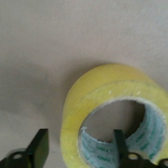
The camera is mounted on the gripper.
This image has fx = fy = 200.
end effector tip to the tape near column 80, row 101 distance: 5 centimeters
